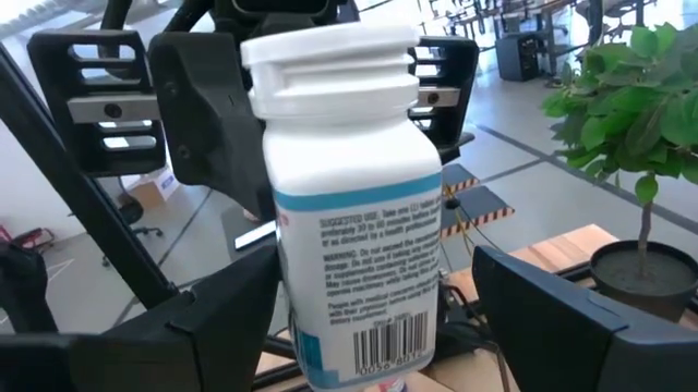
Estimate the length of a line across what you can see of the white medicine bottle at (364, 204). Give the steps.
Real size ≈ 3.9 cm
Endpoints: (277, 219), (441, 191)
Size in the image = √((441 − 277)² + (219 − 191)²) = 166 px
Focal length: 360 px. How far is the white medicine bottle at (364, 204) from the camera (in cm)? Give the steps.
Depth = focal length × real size / size in the image = 360 × 3.9 / 166 = 8.5 cm
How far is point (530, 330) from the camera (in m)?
0.08
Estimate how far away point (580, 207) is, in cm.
218.9
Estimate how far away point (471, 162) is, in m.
3.19
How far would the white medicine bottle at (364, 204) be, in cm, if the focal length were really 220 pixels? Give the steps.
Depth = focal length × real size / size in the image = 220 × 3.9 / 166 = 5.2 cm
